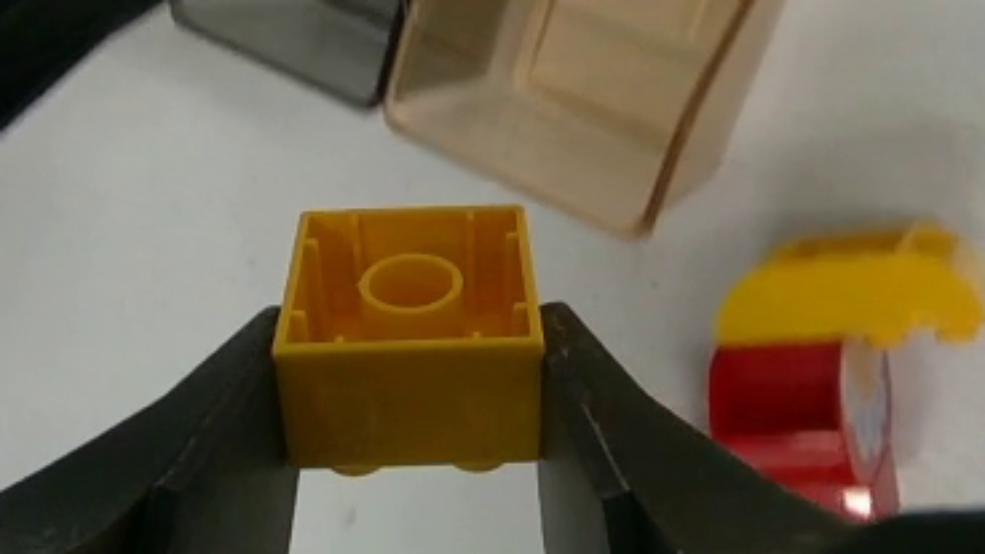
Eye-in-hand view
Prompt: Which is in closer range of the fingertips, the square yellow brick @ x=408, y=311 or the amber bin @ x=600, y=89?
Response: The square yellow brick

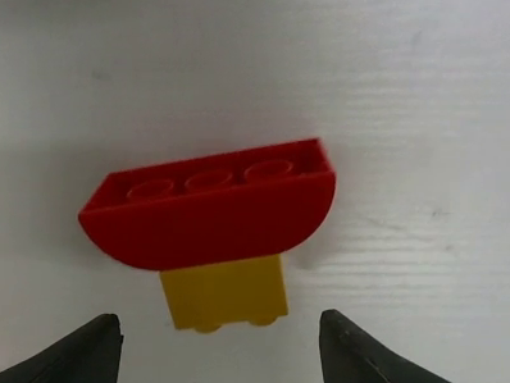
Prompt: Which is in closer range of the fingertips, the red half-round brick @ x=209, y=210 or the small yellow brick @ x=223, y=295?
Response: The small yellow brick

